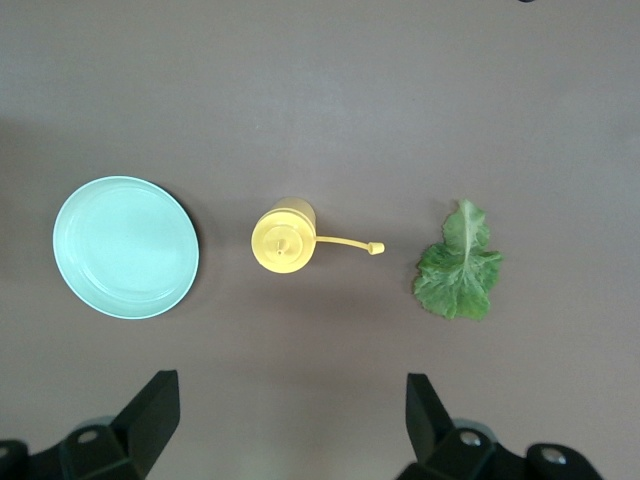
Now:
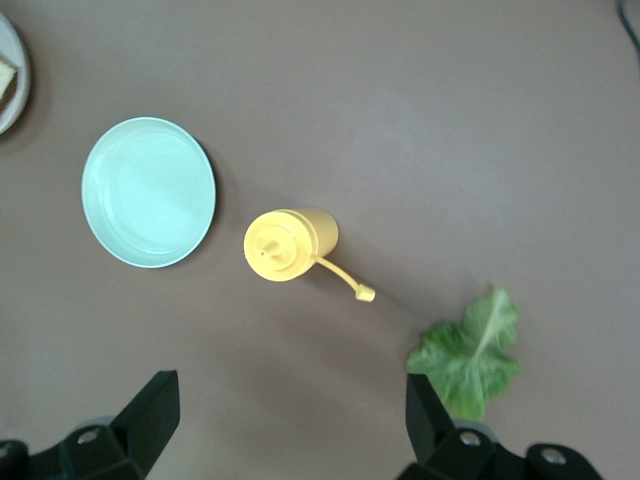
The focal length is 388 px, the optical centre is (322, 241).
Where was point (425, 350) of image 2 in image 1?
[425, 275]
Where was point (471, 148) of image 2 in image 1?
[394, 94]
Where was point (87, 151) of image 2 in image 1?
[45, 235]
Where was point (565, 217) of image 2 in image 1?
[489, 122]
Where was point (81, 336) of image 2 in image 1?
[119, 404]
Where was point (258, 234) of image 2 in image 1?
[264, 239]
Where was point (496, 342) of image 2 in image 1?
[477, 244]
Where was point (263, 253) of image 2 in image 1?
[280, 252]
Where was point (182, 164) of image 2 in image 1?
[147, 209]
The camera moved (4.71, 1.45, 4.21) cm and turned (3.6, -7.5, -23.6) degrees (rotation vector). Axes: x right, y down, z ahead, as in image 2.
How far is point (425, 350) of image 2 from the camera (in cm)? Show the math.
In image 1: (425, 275)
Lens distortion: small
With the camera's turn undone = (425, 275) rotated by (-3.6, 7.5, 23.6) degrees = (453, 352)
Disparity in x = 453 − 425 = 28 px
Pixels from centre = 453 − 322 = 131 px
Depth = (focal length × move right − pixels from centre × move ahead) / disparity = (388 × 4.71 − 131 × 4.21) / 28 = (1827.48 − 551.51) / 28 = 1275.97 / 28 = 45.6 cm
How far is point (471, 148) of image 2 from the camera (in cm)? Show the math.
In image 1: (394, 94)
Lens distortion: small
With the camera's turn undone = (394, 94) rotated by (-3.6, 7.5, 23.6) degrees = (495, 167)
Disparity in x = 495 − 471 = 24 px
Pixels from centre = 495 − 322 = 173 px
Depth = (focal length × move right − pixels from centre × move ahead) / disparity = (388 × 4.71 − 173 × 4.21) / 24 = (1827.48 − 728.33) / 24 = 1099.15 / 24 = 45.8 cm
